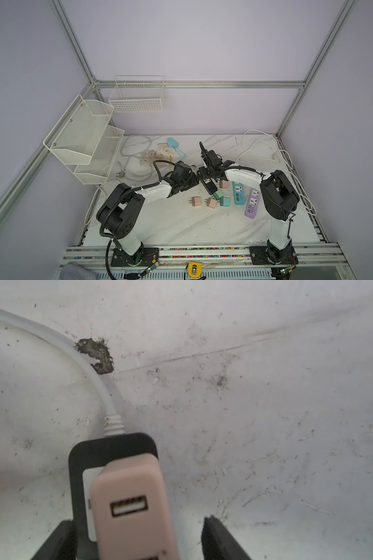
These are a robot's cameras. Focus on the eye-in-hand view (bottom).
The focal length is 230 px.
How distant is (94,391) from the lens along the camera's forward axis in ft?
0.494

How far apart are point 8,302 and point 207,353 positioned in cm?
15.2

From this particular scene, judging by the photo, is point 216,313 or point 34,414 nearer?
point 34,414

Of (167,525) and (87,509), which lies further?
(87,509)

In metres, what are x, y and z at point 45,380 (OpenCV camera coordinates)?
(-0.099, -0.026, 0.145)

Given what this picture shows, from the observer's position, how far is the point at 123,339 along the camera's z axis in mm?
157

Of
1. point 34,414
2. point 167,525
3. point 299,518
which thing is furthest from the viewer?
point 299,518

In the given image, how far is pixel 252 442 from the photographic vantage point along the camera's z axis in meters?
0.167

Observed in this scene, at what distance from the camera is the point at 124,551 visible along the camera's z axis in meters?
0.076

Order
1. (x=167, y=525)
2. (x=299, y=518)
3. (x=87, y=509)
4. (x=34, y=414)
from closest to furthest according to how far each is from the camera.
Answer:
(x=167, y=525), (x=87, y=509), (x=34, y=414), (x=299, y=518)

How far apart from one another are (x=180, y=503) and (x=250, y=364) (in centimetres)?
10.0

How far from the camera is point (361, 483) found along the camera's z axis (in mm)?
177

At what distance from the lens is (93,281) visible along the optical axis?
15.6cm

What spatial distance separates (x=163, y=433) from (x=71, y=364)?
78 millimetres

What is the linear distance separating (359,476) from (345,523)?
0.095 feet

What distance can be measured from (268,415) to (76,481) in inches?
5.00

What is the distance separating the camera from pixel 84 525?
11.6cm

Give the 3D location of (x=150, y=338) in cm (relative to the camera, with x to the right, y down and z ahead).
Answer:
(-2.6, -5.4, 16.0)

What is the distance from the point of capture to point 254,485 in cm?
16.5

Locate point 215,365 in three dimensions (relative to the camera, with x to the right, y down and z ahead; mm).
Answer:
(19, -36, 167)

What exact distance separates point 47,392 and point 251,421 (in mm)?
140

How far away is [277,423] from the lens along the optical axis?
0.561ft
